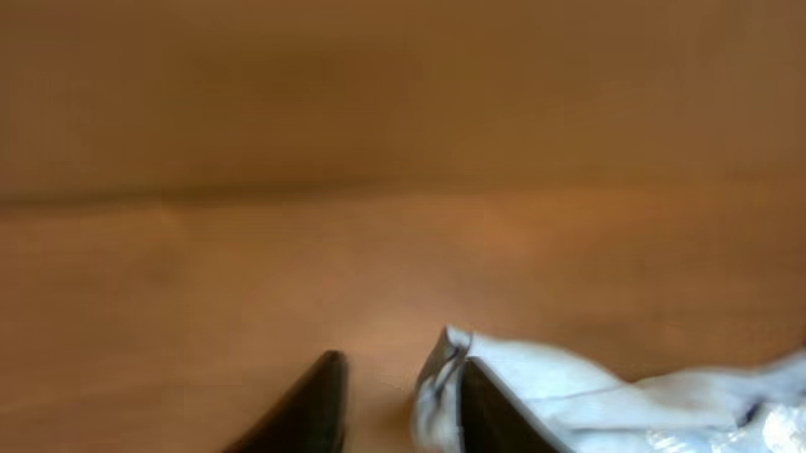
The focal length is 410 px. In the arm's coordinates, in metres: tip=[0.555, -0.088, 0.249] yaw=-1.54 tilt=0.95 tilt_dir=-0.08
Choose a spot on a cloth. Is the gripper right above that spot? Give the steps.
Cloth: at (732, 414)
Where the gripper would land: (352, 421)
Gap right in the image ≈ 0.323 m
Gap up in the image ≈ 0.007 m
Image right, in the arm's axes = (cos(yaw), sin(yaw)) = (cos(-1.54), sin(-1.54)) = (0.031, -1.000)
Image up, in the arm's axes = (-sin(yaw), cos(yaw)) = (1.000, 0.031)
Move = gap right × image right + gap up × image up = 0.323 × (0.031, -1.000) + 0.007 × (1.000, 0.031) = (0.017, -0.323) m
Target = tip + move = (0.555, -0.088) + (0.017, -0.323) = (0.572, -0.411) m
Distance to move = √(0.017² + (-0.323)²) = 0.323 m
Lined up (within 0.02 m)? 0.323 ≥ 0.02, so no
